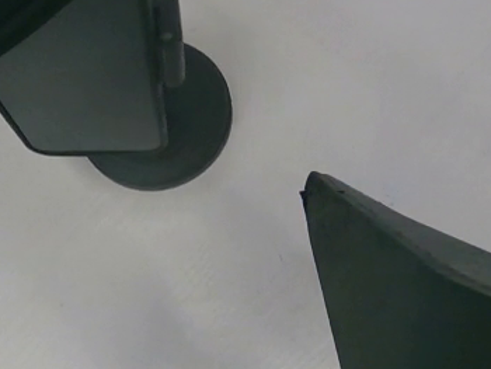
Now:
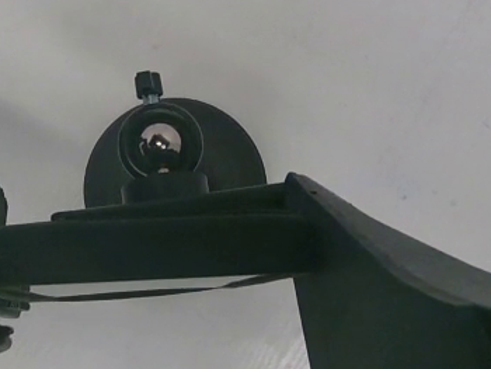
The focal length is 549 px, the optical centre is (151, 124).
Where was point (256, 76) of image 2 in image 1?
[278, 68]
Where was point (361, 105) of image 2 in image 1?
[369, 111]
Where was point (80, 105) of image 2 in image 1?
hidden
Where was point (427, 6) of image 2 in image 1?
[451, 32]
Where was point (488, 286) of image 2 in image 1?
on the gripper
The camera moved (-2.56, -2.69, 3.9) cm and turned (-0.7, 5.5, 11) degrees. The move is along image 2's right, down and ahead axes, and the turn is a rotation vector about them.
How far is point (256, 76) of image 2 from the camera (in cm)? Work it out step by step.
In image 1: (278, 68)
Lens distortion: small
Without the rotation = (278, 68) rotated by (0.7, -5.5, -11) degrees = (211, 44)
Parallax in x = 211 − 256 = -45 px
Pixels from centre = 211 − 151 = 60 px
Depth = (focal length × move right − pixels from centre × move ahead) ÷ parallax = (549 × (-2.56) − 60 × 3.9) ÷ (-45) = (-1405.44 − 234) ÷ (-45) = -1639.44 ÷ (-45) = 36.4 cm
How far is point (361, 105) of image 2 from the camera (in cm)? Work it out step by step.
In image 1: (369, 111)
Lens distortion: small
Without the rotation = (369, 111) rotated by (0.7, -5.5, -11) degrees = (304, 70)
Parallax in x = 304 − 361 = -57 px
Pixels from centre = 304 − 151 = 153 px
Depth = (focal length × move right − pixels from centre × move ahead) ÷ parallax = (549 × (-2.56) − 153 × 3.9) ÷ (-57) = (-1405.44 − 596.7) ÷ (-57) = -2002.14 ÷ (-57) = 35.1 cm
